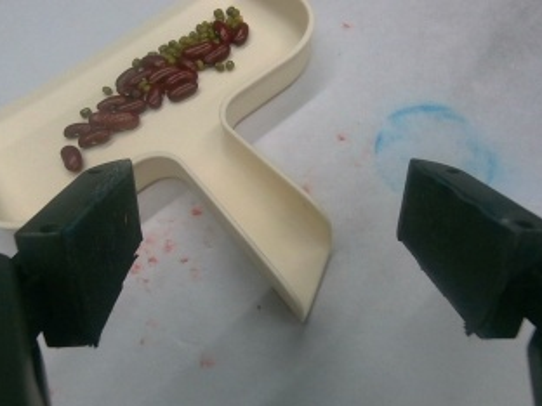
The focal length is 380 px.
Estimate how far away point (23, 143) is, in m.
0.191
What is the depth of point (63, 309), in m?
0.074
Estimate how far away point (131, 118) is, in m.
0.181
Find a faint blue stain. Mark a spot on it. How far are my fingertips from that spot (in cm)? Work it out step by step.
Where the fingertips would meet: at (267, 192), depth ≈ 10.8 cm
Faint blue stain: at (424, 132), depth ≈ 15.7 cm
Forward = object depth − fingertip depth = 15.7 − 10.8 = 4.9 cm
Right of the fingertips ≈ 6.8 cm
Down from the fingertips ≈ -2.7 cm
Straight-line distance = √(forward² + right² + down²) = √(4.9² + 6.8² + (-2.7)²) = 8.8 cm
